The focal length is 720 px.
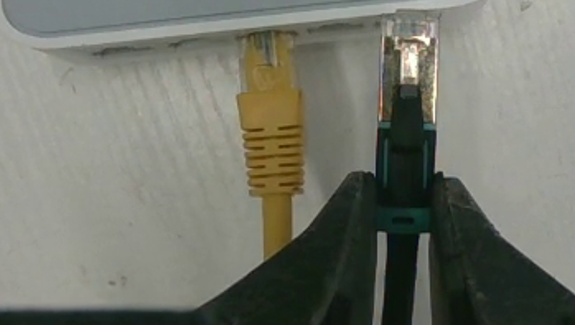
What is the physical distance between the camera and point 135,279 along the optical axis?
0.20 meters

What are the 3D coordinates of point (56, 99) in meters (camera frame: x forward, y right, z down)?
(0.189, -0.056, -0.016)

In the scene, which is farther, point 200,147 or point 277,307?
point 200,147

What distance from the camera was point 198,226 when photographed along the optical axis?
191 mm

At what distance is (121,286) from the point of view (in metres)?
0.20

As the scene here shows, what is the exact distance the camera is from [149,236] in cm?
19.3

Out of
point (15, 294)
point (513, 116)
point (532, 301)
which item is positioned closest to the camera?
point (532, 301)

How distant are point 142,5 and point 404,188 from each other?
65mm

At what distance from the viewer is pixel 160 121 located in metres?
0.19

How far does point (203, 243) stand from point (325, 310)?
0.11 m

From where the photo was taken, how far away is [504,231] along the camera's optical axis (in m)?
0.18

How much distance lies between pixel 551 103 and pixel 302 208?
0.07 metres

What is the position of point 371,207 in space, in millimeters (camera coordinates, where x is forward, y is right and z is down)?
(126, 15, 8)

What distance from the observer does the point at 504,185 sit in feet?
0.59

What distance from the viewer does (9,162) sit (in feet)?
0.63

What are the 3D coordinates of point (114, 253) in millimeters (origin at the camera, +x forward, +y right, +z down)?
(194, -43, 23)

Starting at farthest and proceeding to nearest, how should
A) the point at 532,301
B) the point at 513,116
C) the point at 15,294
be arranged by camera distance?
the point at 15,294 > the point at 513,116 > the point at 532,301

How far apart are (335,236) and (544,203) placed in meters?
0.09

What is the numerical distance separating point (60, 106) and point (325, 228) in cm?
10.1

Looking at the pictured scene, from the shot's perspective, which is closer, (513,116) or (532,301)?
(532,301)

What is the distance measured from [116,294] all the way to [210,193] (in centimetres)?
3.7

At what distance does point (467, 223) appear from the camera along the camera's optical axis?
0.11 m

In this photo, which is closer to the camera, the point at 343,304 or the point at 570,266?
the point at 343,304
